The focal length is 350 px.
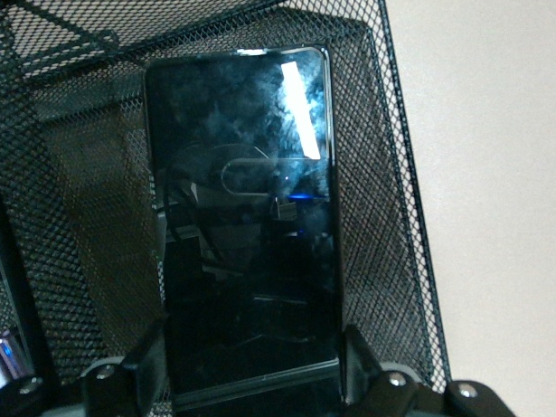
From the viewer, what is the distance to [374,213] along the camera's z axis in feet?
0.764

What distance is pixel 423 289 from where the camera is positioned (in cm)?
23.3

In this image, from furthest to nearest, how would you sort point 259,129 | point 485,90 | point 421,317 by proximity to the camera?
1. point 421,317
2. point 485,90
3. point 259,129

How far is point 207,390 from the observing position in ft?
0.427

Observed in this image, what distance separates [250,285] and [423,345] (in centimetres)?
17.1

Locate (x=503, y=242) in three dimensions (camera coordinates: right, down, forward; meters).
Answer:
(0.146, 0.022, 0.224)

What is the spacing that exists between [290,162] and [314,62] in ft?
0.115

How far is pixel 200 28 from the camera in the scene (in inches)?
7.40

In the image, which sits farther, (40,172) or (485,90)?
(485,90)

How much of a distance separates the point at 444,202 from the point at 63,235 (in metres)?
0.212

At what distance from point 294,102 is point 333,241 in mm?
51

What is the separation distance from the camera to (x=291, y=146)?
12.1 cm

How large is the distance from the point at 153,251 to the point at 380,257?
166 mm

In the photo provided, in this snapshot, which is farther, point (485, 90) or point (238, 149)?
point (485, 90)

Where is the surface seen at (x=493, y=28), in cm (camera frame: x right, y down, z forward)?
(13.0, -10.9, 20.7)

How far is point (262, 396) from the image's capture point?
130 mm

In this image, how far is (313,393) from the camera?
0.429 ft

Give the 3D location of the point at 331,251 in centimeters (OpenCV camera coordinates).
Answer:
(1.9, 1.5, 12.6)

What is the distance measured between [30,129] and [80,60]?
99 millimetres

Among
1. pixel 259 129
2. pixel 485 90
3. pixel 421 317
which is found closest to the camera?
pixel 259 129

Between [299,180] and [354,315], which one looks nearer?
[299,180]

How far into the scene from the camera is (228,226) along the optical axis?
0.123 meters

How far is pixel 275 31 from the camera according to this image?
21.3 cm
